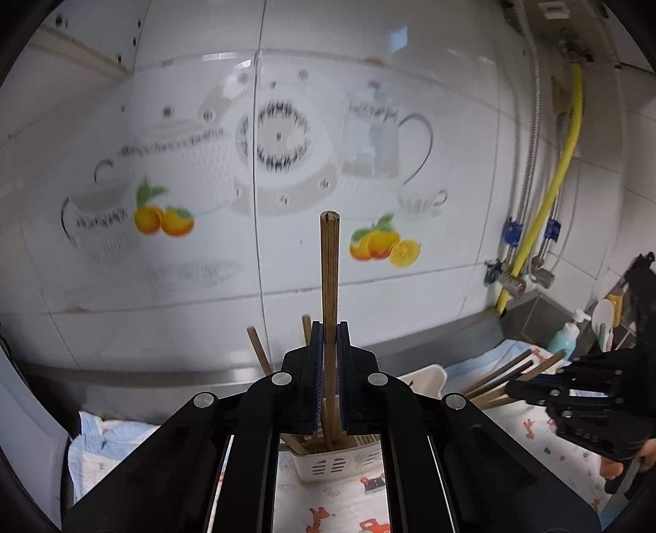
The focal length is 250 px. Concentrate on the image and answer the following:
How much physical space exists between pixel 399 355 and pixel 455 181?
0.26 meters

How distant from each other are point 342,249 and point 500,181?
27.8cm

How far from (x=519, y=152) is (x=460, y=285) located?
0.26 metres

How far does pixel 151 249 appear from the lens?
0.678ft

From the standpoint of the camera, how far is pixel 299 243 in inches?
10.16

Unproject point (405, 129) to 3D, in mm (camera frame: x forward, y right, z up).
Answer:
(238, 81, 148)

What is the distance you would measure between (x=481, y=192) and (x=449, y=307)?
0.19m

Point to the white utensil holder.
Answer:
[328,463]

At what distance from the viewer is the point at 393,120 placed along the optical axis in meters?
0.23

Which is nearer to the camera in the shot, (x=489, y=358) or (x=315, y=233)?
(x=315, y=233)

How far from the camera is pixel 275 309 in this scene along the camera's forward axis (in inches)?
11.17

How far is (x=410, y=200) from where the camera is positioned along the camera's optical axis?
278mm

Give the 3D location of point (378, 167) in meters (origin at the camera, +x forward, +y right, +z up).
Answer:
(0.248, 0.050, 0.102)

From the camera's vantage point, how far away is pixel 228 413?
2.69 inches

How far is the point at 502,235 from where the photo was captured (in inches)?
14.31

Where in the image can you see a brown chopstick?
(329, 278)

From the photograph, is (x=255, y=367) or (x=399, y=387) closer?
(x=399, y=387)

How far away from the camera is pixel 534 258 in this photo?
39.5 cm

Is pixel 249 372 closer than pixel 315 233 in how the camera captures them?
No
